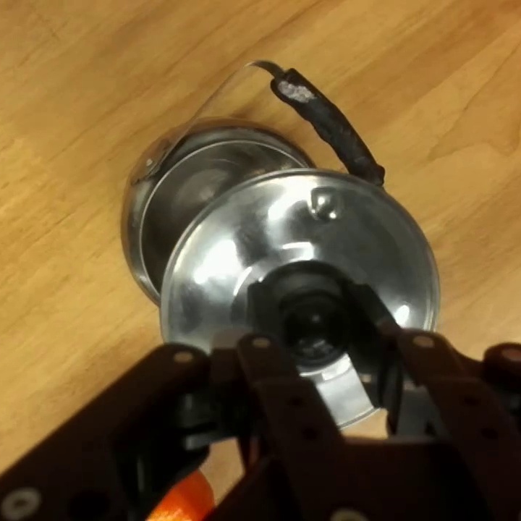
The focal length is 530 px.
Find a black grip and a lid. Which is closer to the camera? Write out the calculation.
Black grip: at (293, 89), depth ≈ 25.3 cm
Lid: at (302, 214), depth ≈ 17.2 cm
Comparison: 17.2 < 25.3
Closer: lid
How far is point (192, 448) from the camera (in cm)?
11.9
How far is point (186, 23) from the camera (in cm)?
29.6
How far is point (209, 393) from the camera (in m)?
0.117
